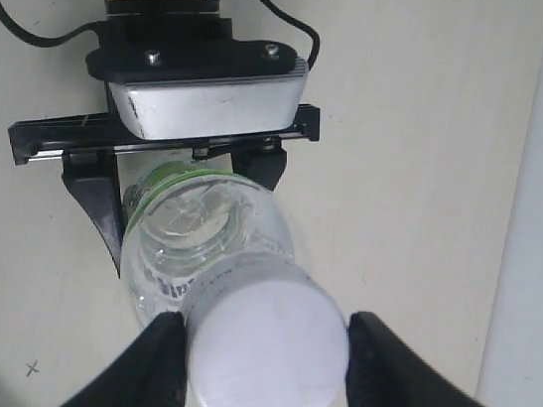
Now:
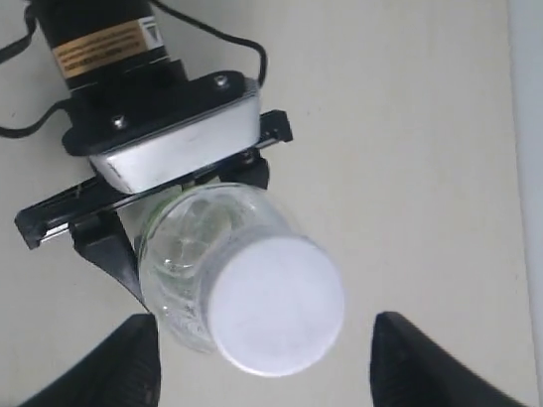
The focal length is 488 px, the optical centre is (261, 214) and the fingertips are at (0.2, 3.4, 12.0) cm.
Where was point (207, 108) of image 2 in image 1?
[250, 74]
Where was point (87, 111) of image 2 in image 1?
[121, 38]
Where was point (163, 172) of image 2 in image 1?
[182, 127]
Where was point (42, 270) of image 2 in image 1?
[17, 191]
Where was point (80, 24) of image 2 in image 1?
out of view
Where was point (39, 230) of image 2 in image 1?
[30, 148]
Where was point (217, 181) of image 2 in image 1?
[229, 163]
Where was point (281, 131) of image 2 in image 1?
[309, 127]
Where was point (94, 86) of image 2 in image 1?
[135, 17]
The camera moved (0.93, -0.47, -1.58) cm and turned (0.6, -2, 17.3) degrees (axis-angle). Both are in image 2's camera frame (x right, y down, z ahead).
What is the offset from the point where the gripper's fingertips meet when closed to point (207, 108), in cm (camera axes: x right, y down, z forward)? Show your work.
Same point in image 1: (250, 74)
Lens distortion: small
With the camera's turn undone = (250, 74) rotated by (-0.6, 2, -17.3) degrees = (227, 87)
Disparity in y = 87 - 108 = -21 px
Pixels from centre = 87 - 214 = -127 px
Depth = (focal length × move down - pixels from centre × move ahead) / disparity = (488 × (-0.47) - (-127) × (-1.58)) / (-21) = (-229.36 - 200.66) / (-21) = -430.02 / (-21) = 20.5 cm
Right of the camera = (x - centre x) × depth / focal length = (207 - 261) × 20.5 / 488 = -2.3 cm
Down from the camera = (y - centre y) × depth / focal length = (108 - 214) × 20.5 / 488 = -4.5 cm
From the fingertips = (right, down, depth) - fingertips = (-2.3, -4.5, 20.5) - (0.2, 3.4, 12.0) = (-2.5, -7.9, 8.5) cm
Between the fingers? no
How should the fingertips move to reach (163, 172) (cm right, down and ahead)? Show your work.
Same point in image 1: (182, 127)
Lens distortion: small
With the camera's turn undone = (182, 127) rotated by (-0.6, 2, -17.3) degrees = (178, 157)
Disparity in x = 178 - 163 = 15 px
Pixels from centre = 178 - 261 = -83 px
Depth = (focal length × move right - pixels from centre × move ahead) / disparity = (488 × 0.93 - (-83) × (-1.58)) / 15 = (453.84 - 131.14) / 15 = 322.7 / 15 = 21.5 cm
Right of the camera = (x - centre x) × depth / focal length = (163 - 261) × 21.5 / 488 = -4.3 cm
Down from the camera = (y - centre y) × depth / focal length = (172 - 214) × 21.5 / 488 = -1.9 cm
From the fingertips = (right, down, depth) - fingertips = (-4.3, -1.9, 21.5) - (0.2, 3.4, 12.0) = (-4.5, -5.3, 9.5) cm
Between the fingers? no
